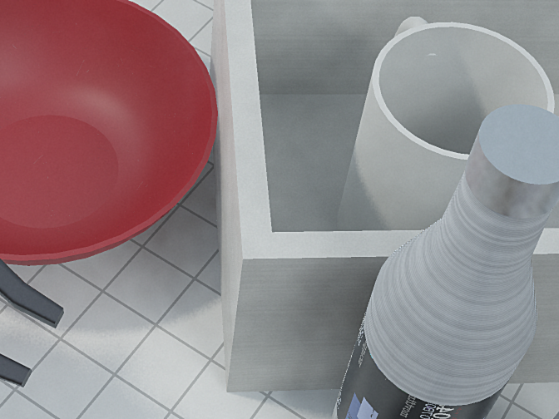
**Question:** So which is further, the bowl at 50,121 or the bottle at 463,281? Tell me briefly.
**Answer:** That would be the bowl.

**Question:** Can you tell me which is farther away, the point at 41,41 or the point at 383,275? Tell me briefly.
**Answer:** Farther: the point at 41,41

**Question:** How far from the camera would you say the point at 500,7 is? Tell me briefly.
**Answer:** Close to 0.569m.

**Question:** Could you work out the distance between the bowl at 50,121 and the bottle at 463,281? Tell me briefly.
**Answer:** Looks like 0.315m.

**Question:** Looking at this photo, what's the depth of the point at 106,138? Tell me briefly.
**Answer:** Close to 0.580m.

